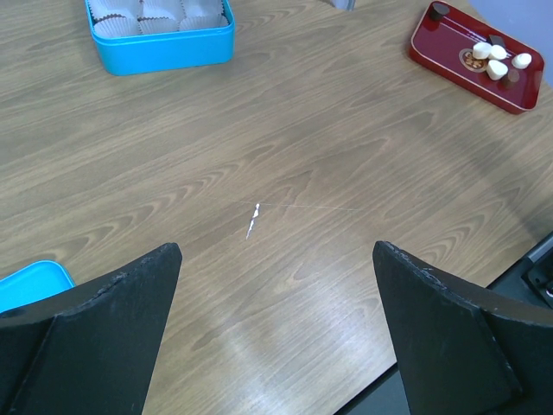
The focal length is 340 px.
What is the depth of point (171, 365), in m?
0.346
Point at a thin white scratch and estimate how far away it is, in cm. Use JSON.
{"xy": [256, 212], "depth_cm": 42.5}
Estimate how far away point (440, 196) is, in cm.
48.6
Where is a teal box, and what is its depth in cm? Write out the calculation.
Location: (131, 55)
Edges: (92, 37), (233, 37)
Span in the image = 233 - 92 = 141 px
Real span ≈ 17.8 cm
Distance = focal length × real span / span in the image = 340 × 17.8 / 141 = 42.9 cm
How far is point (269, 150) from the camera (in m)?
0.462
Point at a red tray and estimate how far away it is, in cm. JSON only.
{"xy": [442, 43], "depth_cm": 61.3}
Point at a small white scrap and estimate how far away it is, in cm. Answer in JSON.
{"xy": [521, 60], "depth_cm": 61.7}
